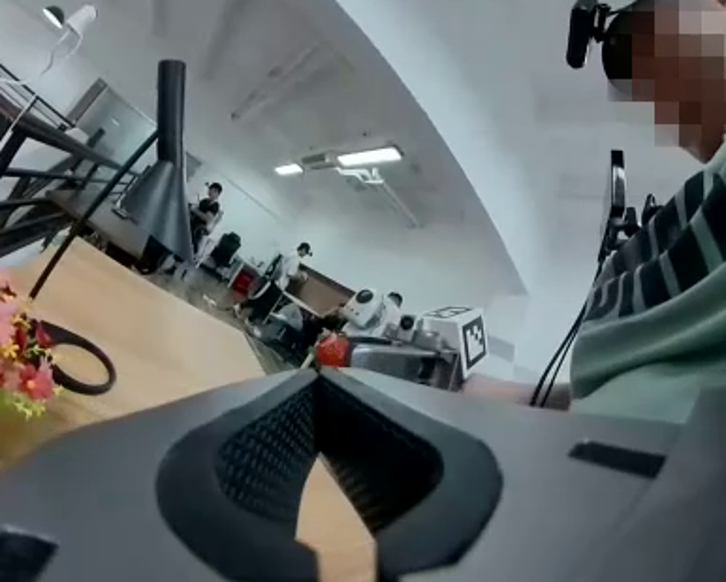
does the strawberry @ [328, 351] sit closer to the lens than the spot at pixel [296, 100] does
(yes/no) yes
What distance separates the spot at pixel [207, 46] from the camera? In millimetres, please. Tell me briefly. Along the camera's viewing axis, the spot at pixel [207, 46] is 3237mm out.
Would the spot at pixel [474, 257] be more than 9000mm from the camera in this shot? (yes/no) no
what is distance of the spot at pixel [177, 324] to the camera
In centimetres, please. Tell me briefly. The spot at pixel [177, 324] lies at roughly 83.0cm from the camera.
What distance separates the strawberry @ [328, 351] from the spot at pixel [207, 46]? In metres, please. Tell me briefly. The actual distance between the strawberry @ [328, 351] and the spot at pixel [207, 46] is close to 5.745m.
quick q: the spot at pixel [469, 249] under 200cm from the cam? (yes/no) no
